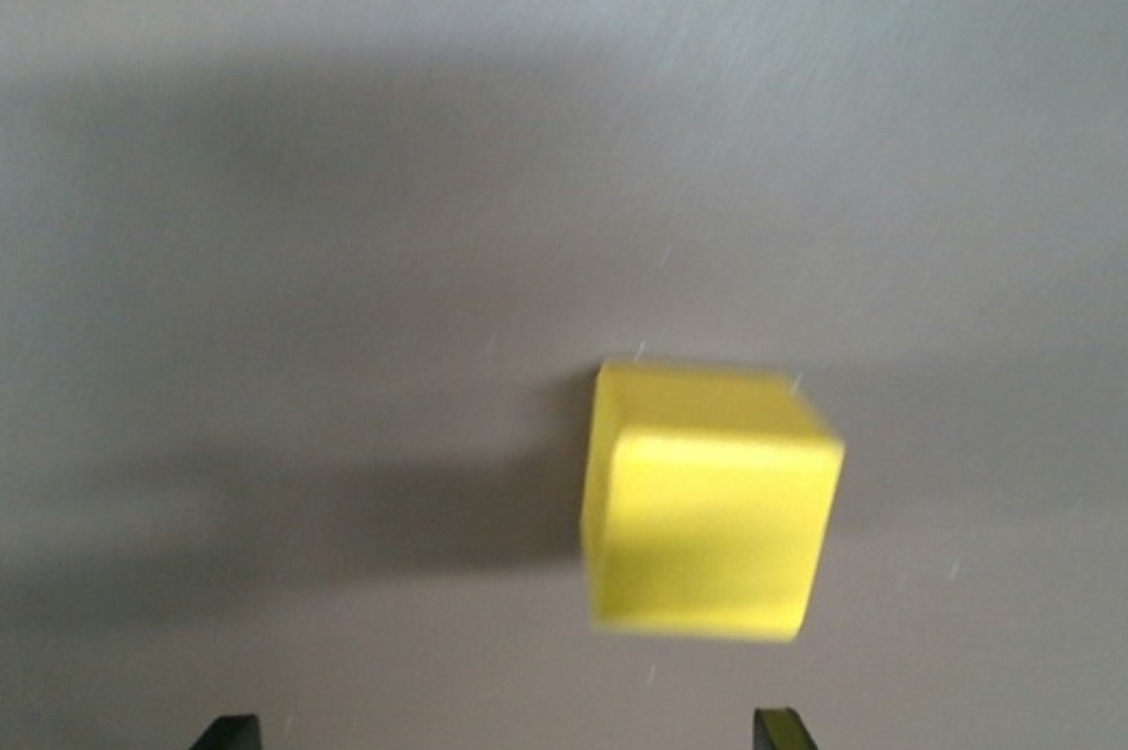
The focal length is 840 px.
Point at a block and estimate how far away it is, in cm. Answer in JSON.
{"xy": [714, 468], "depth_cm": 18.5}
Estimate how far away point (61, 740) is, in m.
0.272
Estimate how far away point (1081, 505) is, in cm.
24.9
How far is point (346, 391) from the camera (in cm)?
22.9
